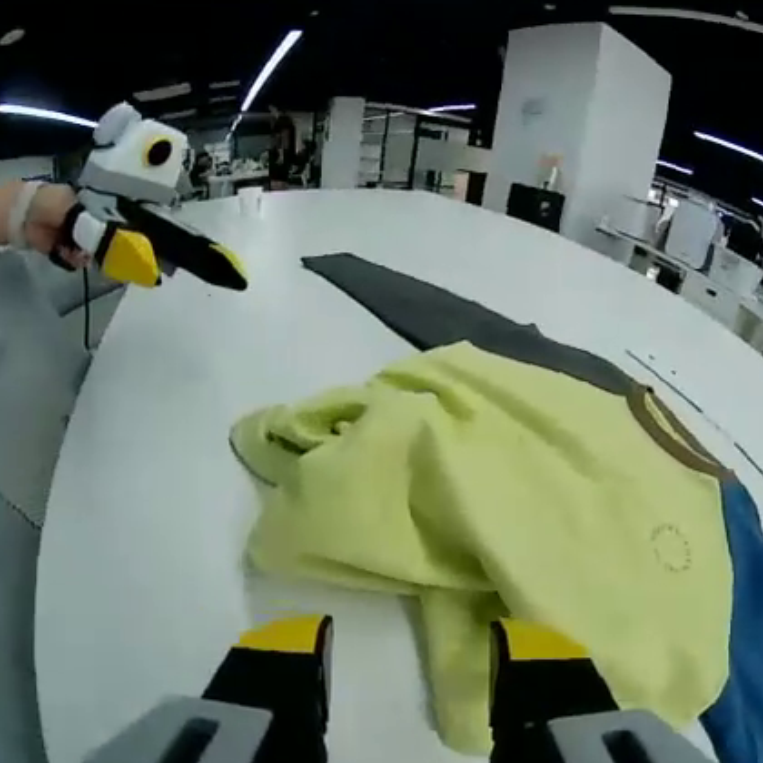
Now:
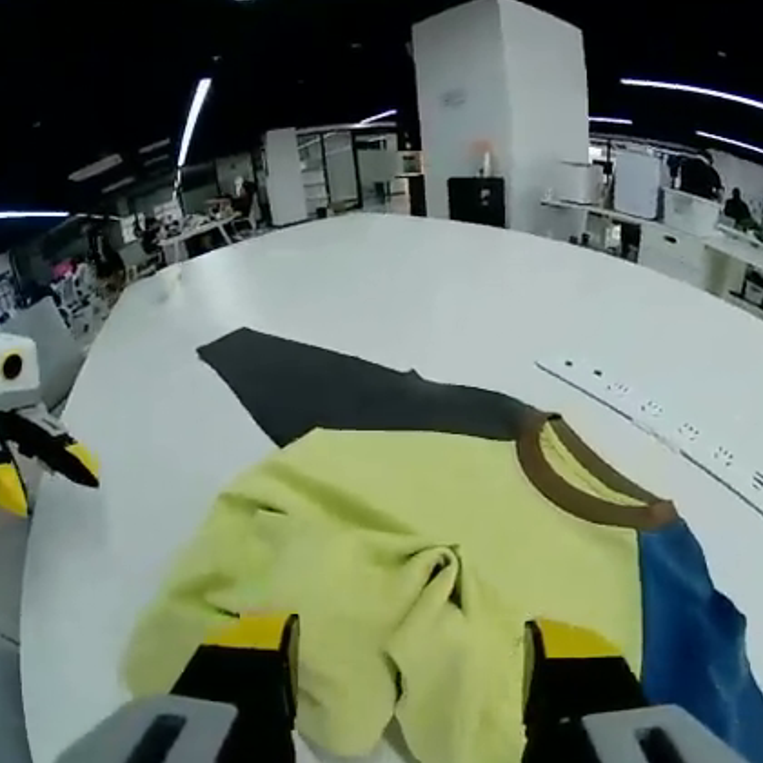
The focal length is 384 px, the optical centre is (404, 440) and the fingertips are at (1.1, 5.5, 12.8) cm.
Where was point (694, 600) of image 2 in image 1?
[756, 540]
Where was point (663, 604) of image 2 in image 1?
[739, 535]
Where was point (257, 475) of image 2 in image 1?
[421, 363]
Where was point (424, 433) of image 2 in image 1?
[554, 372]
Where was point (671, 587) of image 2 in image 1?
[741, 526]
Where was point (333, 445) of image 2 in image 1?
[482, 359]
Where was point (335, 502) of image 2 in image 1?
[497, 400]
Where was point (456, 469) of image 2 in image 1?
[587, 403]
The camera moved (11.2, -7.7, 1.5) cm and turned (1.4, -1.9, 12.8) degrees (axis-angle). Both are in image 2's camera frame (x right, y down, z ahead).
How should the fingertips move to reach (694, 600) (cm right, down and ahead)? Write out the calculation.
Match in image 1: (756, 540)
Lens distortion: too large to triangulate
Depth ≈ 16.4 cm
Right of the camera ≈ 17.1 cm
Down from the camera ≈ 9.5 cm
Offset = (right, down, depth) - fingertips = (17.1, 9.5, 16.4) - (1.1, 5.5, 12.8) = (16.0, 4.0, 3.6) cm
Between the fingers? no
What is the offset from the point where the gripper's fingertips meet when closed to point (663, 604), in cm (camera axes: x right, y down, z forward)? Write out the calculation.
Match in image 1: (739, 535)
Lens distortion: too large to triangulate
Depth ≈ 17.0 cm
Right of the camera ≈ 15.0 cm
Down from the camera ≈ 9.5 cm
Offset = (right, down, depth) - fingertips = (15.0, 9.5, 17.0) - (1.1, 5.5, 12.8) = (13.9, 4.0, 4.2) cm
Between the fingers? no
